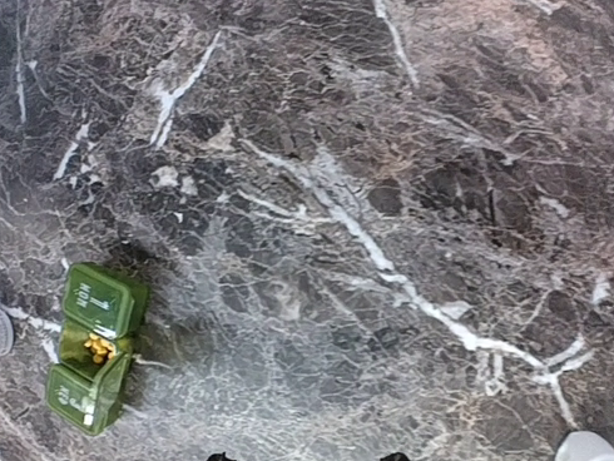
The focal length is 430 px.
real distance point (179, 332) to point (275, 21): 16.8 centimeters.
point (157, 164) distance from viewpoint: 21.4 centimeters.
sensor-to-point (411, 208) distance: 19.0 centimeters.
